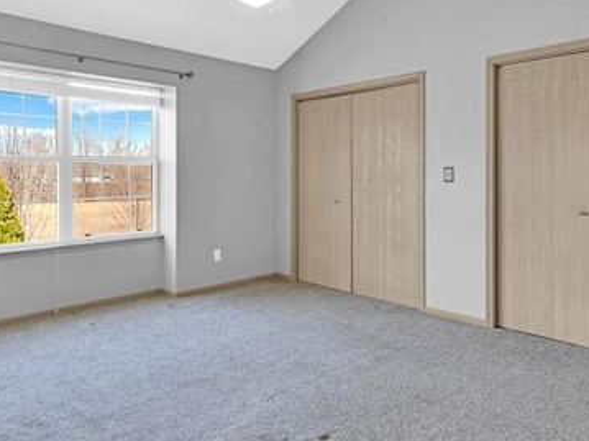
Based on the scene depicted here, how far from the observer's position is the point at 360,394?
2.85m

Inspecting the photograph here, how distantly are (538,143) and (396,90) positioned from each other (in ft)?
4.33

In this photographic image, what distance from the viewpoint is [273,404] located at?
2722mm

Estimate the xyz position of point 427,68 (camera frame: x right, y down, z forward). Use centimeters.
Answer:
(108, -125, 425)

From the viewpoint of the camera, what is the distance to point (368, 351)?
3505 mm

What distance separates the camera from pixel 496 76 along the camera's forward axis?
3.88 m

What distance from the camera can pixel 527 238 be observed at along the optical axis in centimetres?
383

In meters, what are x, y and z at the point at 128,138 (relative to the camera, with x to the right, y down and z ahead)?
(-1.52, -0.76, 4.75)

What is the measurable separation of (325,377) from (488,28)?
275 centimetres

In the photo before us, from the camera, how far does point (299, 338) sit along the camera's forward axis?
12.3ft

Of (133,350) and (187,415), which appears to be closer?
(187,415)

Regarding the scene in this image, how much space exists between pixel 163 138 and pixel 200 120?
0.39m

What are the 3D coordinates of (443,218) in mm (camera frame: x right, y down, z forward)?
(1193, -21, 4256)

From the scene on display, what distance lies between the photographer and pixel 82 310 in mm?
4408

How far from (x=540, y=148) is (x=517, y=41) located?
0.78 m

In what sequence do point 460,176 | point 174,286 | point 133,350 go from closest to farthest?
1. point 133,350
2. point 460,176
3. point 174,286

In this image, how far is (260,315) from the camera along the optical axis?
4.31 metres

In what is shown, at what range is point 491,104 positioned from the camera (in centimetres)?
387

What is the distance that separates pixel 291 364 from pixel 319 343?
44 centimetres

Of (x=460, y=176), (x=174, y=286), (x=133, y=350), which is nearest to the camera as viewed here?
(x=133, y=350)

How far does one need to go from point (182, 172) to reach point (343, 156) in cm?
153

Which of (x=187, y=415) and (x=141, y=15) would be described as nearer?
(x=187, y=415)

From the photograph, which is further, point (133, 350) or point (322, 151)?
point (322, 151)
